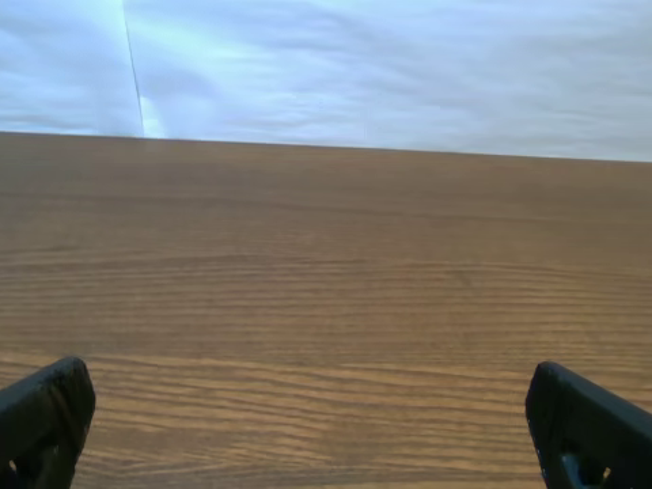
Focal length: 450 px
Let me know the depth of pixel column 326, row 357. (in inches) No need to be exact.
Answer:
12
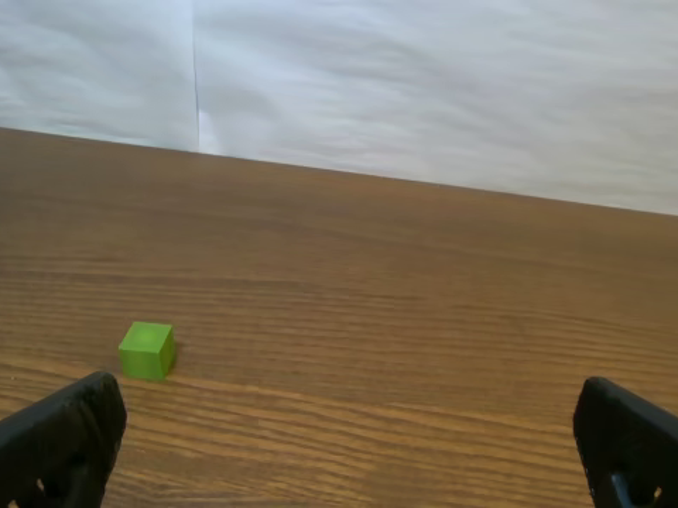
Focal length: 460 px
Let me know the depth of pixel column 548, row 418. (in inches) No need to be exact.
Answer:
12
